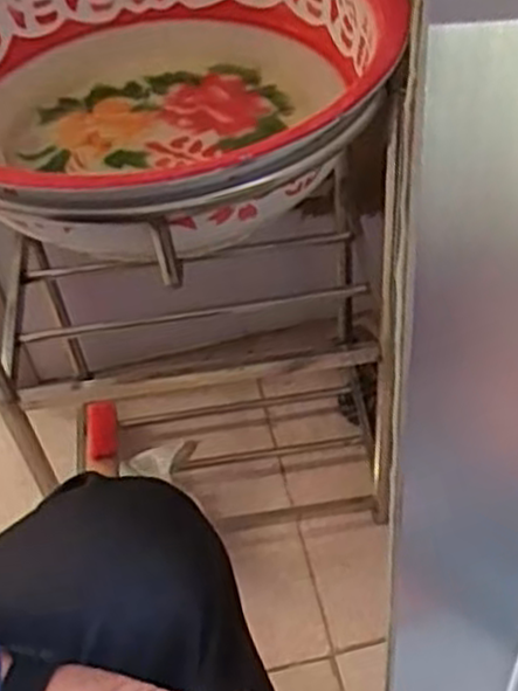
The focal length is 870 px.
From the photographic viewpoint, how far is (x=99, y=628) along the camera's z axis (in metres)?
0.47

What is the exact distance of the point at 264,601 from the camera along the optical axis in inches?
39.23

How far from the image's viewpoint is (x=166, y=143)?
0.70m

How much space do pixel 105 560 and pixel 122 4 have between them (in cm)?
53.8

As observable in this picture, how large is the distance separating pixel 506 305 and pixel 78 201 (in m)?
0.28

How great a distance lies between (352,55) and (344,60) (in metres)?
0.02

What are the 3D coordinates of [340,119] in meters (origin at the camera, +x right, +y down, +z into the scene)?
(0.053, -0.143, 0.561)

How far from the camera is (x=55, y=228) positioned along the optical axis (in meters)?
0.58

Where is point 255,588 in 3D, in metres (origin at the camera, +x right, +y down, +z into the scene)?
(-0.004, 0.286, 1.007)

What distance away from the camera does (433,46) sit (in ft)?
0.64

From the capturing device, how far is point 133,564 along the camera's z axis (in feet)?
1.64

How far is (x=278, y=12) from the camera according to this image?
0.79 m

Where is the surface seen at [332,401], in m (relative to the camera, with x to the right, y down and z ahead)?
(0.101, 0.077, 1.171)

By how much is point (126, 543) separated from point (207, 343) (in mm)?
625

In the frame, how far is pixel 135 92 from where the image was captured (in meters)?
0.76

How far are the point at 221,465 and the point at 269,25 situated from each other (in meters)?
0.55

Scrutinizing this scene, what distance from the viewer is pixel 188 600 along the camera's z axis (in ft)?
1.62

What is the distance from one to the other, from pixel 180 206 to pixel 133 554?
0.22 metres
